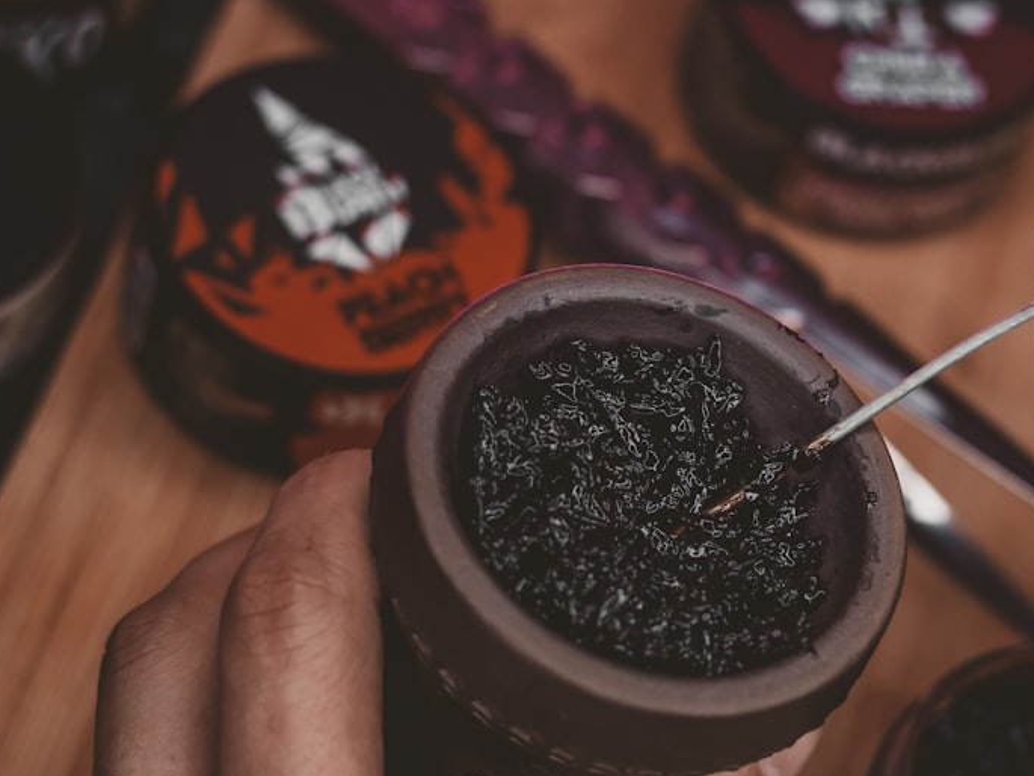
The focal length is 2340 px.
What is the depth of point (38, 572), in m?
0.444
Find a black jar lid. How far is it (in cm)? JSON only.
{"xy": [313, 251], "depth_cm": 43.8}
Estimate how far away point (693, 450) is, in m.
0.332
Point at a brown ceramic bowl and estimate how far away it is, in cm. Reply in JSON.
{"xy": [544, 660], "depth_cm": 29.2}
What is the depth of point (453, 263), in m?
0.446
